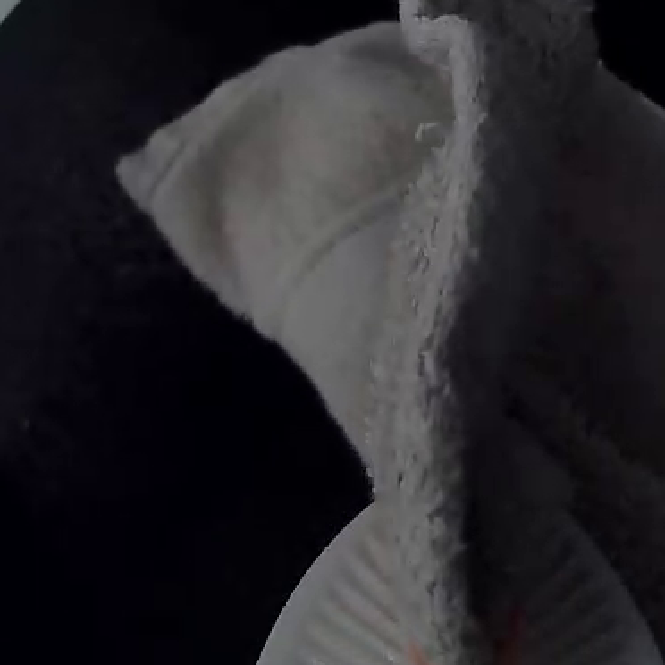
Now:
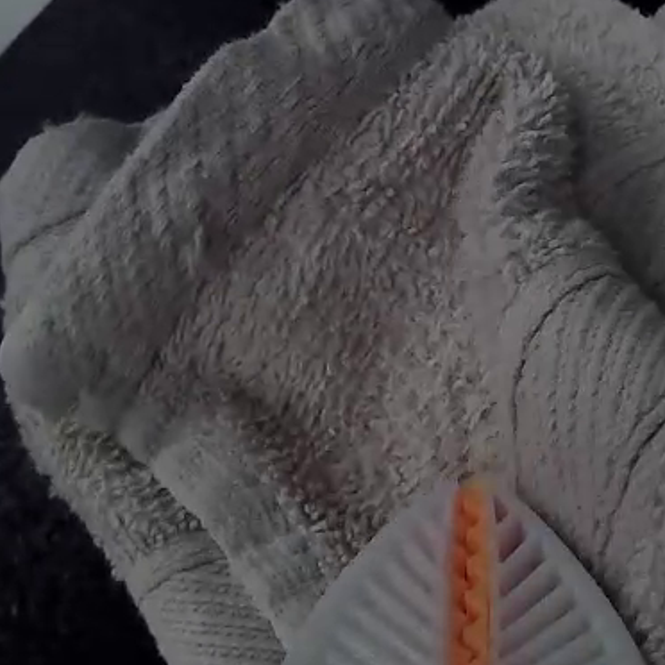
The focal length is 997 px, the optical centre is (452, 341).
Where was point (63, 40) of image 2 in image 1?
[48, 23]
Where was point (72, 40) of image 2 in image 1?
[56, 23]
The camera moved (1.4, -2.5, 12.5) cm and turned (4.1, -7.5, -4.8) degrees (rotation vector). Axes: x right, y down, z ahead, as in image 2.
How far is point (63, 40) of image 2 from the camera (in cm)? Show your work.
Match in image 1: (48, 23)
Lens distortion: too large to triangulate
Estimated depth ≈ 30.3 cm
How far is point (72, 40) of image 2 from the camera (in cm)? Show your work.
Match in image 1: (56, 23)
Lens distortion: too large to triangulate
Estimated depth ≈ 29.8 cm
